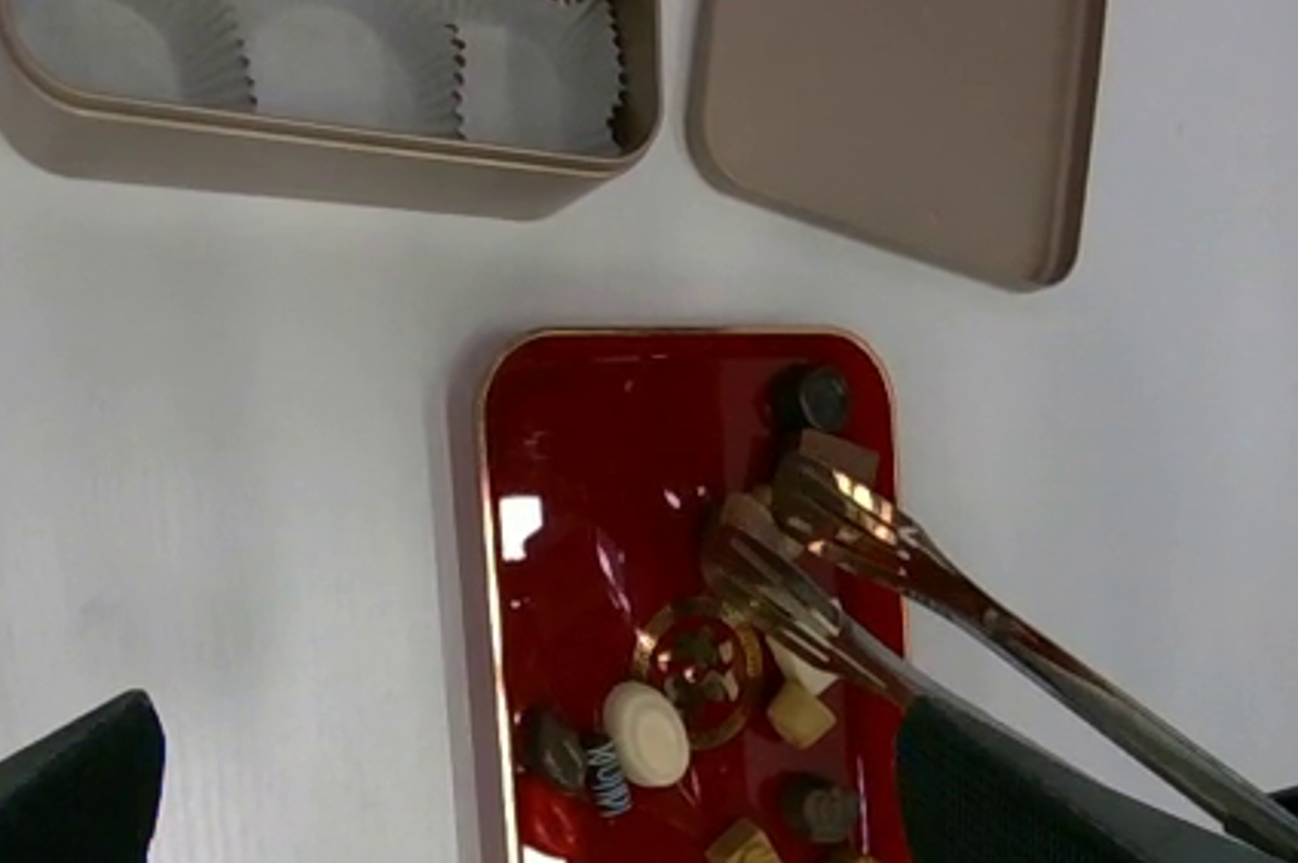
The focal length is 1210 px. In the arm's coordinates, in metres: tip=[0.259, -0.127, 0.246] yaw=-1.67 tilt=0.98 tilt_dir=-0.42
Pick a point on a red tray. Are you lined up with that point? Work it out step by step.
Red tray: at (622, 436)
Spot straight below the gripper: (206, 665)
Gap right in the image ≈ 0.138 m
Gap up in the image ≈ 0.077 m
Image right, in the arm's axes = (cos(yaw), sin(yaw)) = (cos(-1.67), sin(-1.67)) = (-0.099, -0.995)
Image up, in the arm's axes = (-sin(yaw), cos(yaw)) = (0.995, -0.099)
Move = gap right × image right + gap up × image up = 0.138 × (-0.099, -0.995) + 0.077 × (0.995, -0.099) = (0.063, -0.145) m
Goal = tip + move = (0.259, -0.127) + (0.063, -0.145) = (0.322, -0.272) m
Distance to move = √(0.063² + (-0.145)²) = 0.158 m
Lined up (within 0.02 m)? 0.158 ≥ 0.02, so no
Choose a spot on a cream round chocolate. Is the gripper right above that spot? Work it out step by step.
Cream round chocolate: at (644, 726)
Spot straight below the gripper: (206, 665)
Gap right in the image ≈ 0.142 m
Gap up in the image ≈ -0.023 m
Image right, in the arm's axes = (cos(yaw), sin(yaw)) = (cos(-1.67), sin(-1.67)) = (-0.099, -0.995)
Image up, in the arm's axes = (-sin(yaw), cos(yaw)) = (0.995, -0.099)
Move = gap right × image right + gap up × image up = 0.142 × (-0.099, -0.995) + (-0.023) × (0.995, -0.099) = (-0.037, -0.139) m
Goal = tip + move = (0.259, -0.127) + (-0.037, -0.139) = (0.222, -0.266) m
Distance to move = √((-0.037)² + (-0.139)²) = 0.144 m
Lined up (within 0.02 m)? 0.144 ≥ 0.02, so no
